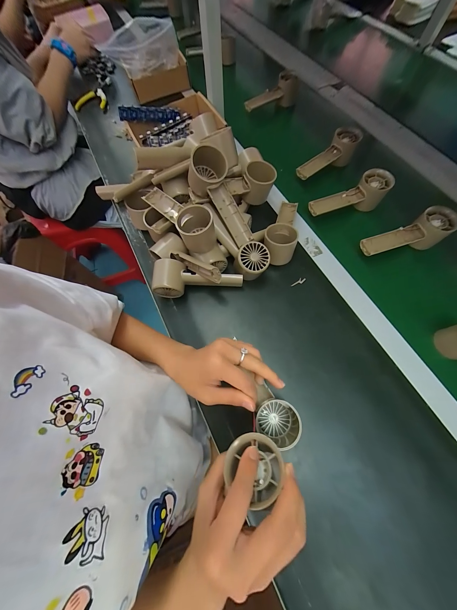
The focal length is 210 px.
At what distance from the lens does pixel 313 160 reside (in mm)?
473

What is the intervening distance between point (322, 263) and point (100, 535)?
1.461 feet

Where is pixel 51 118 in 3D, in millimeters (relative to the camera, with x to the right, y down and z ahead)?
(-481, -505, 575)

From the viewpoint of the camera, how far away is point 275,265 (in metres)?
0.40

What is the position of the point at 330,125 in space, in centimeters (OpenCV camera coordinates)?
(31.5, -55.5, 65.6)

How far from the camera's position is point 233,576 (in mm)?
152

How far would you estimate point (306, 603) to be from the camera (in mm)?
252

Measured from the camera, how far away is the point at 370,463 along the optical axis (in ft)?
0.97

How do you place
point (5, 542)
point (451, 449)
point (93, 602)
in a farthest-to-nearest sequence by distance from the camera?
point (451, 449)
point (93, 602)
point (5, 542)

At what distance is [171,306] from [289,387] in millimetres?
246

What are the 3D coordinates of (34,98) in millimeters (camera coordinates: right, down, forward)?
(-492, -524, 539)

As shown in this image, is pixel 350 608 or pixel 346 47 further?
pixel 346 47

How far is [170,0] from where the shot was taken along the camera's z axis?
812 mm

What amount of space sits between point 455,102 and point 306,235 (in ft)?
4.05

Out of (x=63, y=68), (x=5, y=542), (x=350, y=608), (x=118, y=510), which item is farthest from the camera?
(x=63, y=68)

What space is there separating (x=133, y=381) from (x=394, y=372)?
1.219 feet

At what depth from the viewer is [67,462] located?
0.500ft

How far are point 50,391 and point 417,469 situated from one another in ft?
1.46

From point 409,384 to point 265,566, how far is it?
306mm

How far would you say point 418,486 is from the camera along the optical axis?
0.28 m

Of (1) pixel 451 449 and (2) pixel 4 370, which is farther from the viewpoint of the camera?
(1) pixel 451 449

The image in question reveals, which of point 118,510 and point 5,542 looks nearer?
point 5,542

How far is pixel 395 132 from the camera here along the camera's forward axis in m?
0.56
